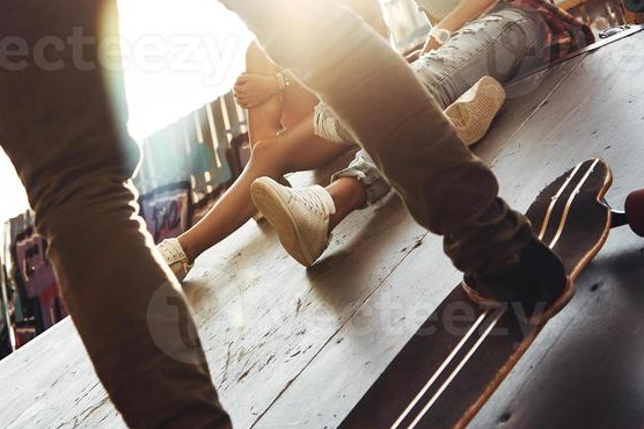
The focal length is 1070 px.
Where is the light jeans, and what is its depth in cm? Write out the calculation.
Pixel: (455, 74)
Edges: (335, 175), (539, 16)
Span in pixels = sqrt((539 - 335)^2 + (175 - 16)^2) = 259 px
Physical span: about 66.3 cm
Depth = focal length * physical span / span in pixels = 1070 * 66.3 / 259 = 273.9 cm
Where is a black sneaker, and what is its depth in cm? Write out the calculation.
Pixel: (525, 282)
Edges: (463, 285), (571, 282)
Span in pixels = sqrt((571 - 463)^2 + (285 - 282)^2) = 108 px
Physical span: about 12.2 cm
Depth = focal length * physical span / span in pixels = 1070 * 12.2 / 108 = 120.9 cm
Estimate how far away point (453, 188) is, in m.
1.202
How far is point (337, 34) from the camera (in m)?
1.222
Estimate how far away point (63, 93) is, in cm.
115.9
